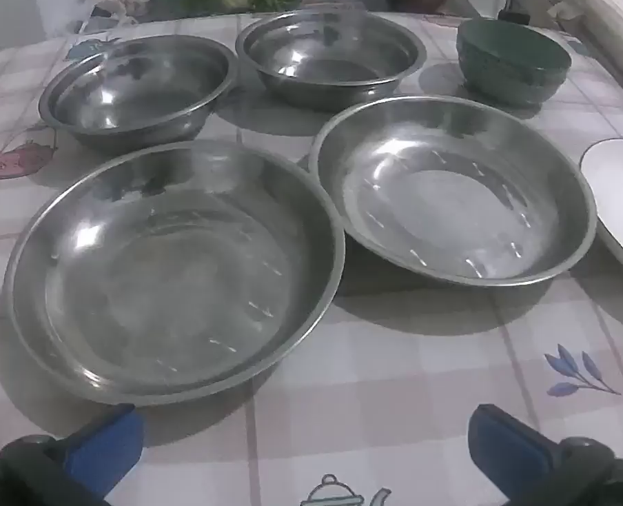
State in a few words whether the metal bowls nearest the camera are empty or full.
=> They are empty.
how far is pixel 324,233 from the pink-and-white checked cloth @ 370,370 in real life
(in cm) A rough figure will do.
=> 8
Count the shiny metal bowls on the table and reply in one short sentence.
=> There are four metal bowls.
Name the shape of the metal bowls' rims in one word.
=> Round
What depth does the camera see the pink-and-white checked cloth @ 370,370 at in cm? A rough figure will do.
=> 27
